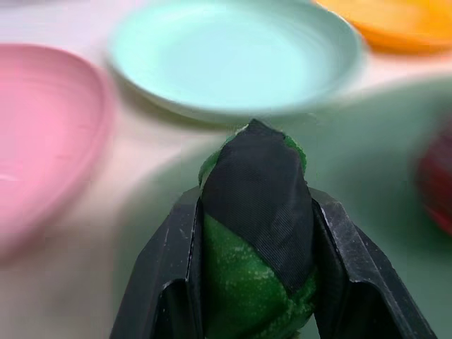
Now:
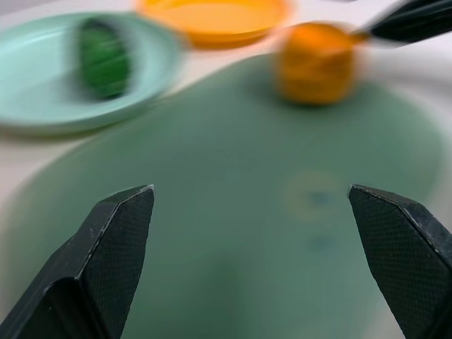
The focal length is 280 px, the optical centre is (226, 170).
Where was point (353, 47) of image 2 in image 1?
out of view
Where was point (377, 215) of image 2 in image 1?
on the gripper
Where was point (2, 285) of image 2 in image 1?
[109, 304]
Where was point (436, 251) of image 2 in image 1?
on the gripper
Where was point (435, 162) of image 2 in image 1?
out of view
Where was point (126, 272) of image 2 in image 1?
on the gripper
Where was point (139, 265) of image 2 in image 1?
on the gripper
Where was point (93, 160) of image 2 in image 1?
hidden
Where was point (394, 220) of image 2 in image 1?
on the gripper
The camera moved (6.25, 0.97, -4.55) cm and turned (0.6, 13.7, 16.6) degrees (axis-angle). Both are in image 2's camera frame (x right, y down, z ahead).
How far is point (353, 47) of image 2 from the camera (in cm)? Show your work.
Same point in image 1: out of view, so can't triangulate
Estimated depth ≈ 21.1 cm
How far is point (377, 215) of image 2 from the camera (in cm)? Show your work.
Same point in image 1: it moves with the camera, so can't triangulate
Estimated depth ≈ 8.3 cm
